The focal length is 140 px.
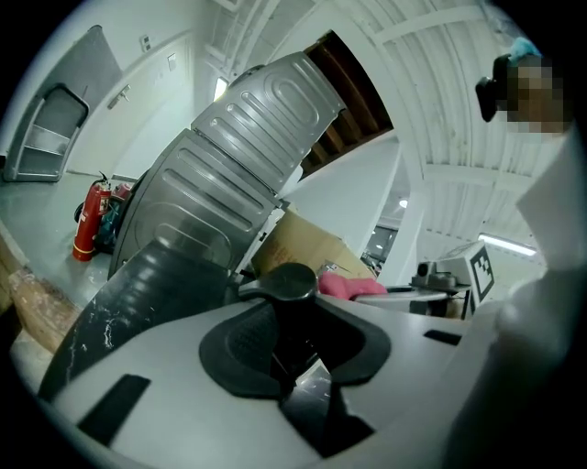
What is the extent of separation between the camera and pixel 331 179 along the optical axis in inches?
68.82

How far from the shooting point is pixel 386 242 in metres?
4.127

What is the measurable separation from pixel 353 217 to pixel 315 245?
82.2 centimetres

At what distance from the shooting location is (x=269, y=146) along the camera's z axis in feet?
1.801

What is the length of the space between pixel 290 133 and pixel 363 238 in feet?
3.131

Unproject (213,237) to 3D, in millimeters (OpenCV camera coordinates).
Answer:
(-315, 32, 515)

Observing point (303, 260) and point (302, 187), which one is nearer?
point (303, 260)

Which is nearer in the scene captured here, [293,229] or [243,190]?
[243,190]

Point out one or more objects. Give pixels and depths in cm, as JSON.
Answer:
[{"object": "dark soap dispenser", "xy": [291, 286], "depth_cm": 8.9}, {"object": "cloth", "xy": [351, 286], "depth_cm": 13.5}]

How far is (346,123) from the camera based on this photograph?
132.7 cm

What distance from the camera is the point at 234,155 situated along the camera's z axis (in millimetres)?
485

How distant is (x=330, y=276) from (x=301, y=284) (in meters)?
0.075

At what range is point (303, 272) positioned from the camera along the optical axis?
98 mm

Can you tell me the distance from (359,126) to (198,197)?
6.337 feet

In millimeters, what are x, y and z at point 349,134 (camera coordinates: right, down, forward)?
(729, -1196, 1445)

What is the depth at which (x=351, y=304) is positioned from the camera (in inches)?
3.03

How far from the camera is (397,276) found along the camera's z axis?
4.464ft

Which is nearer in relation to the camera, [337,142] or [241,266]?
[241,266]
